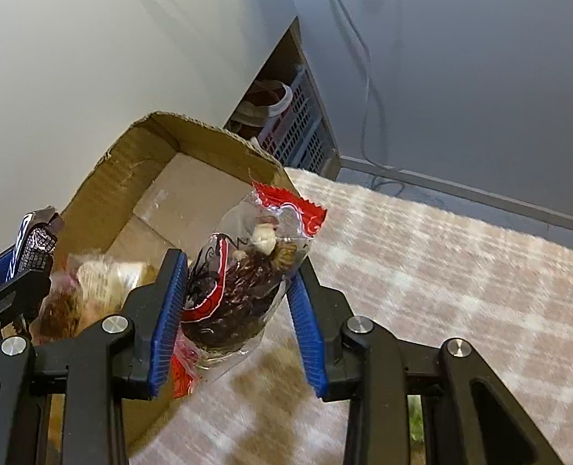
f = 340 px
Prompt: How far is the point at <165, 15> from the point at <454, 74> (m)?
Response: approximately 0.51 metres

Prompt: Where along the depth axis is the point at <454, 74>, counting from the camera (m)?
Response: approximately 0.53 metres

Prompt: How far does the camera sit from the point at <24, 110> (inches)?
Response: approximately 10 inches

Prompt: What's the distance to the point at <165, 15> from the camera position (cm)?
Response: approximately 34 centimetres

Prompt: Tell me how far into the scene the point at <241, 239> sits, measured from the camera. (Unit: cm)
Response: approximately 11 centimetres

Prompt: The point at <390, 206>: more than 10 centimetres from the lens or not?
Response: yes

